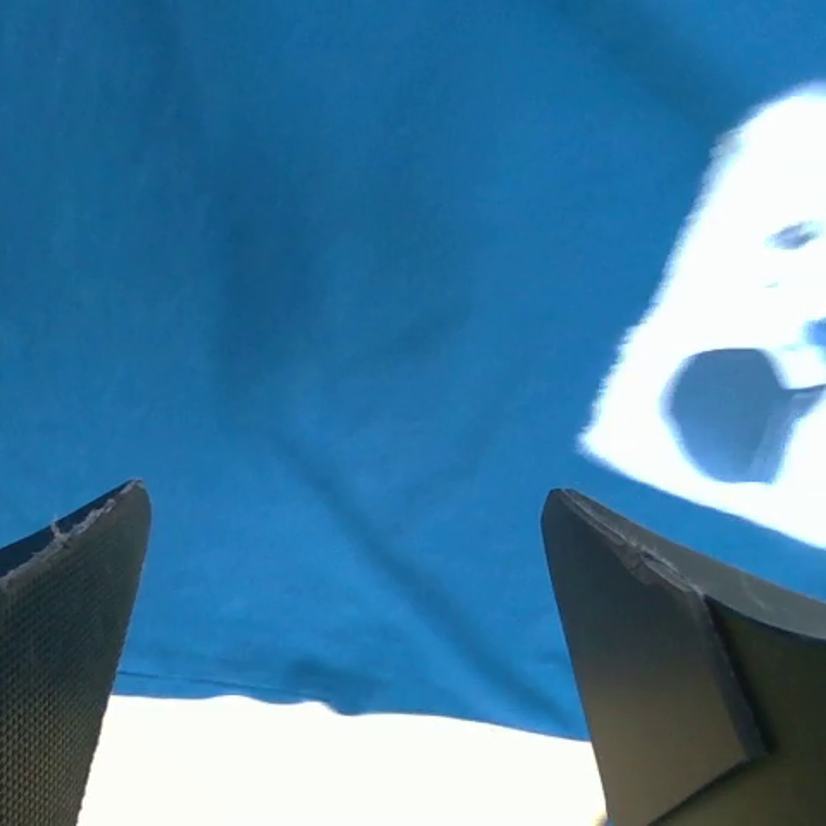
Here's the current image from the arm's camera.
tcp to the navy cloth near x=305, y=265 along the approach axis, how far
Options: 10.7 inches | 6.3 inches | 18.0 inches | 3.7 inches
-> 3.7 inches
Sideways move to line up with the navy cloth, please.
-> left: 0.6 inches
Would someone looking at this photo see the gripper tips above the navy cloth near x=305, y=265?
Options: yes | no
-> no
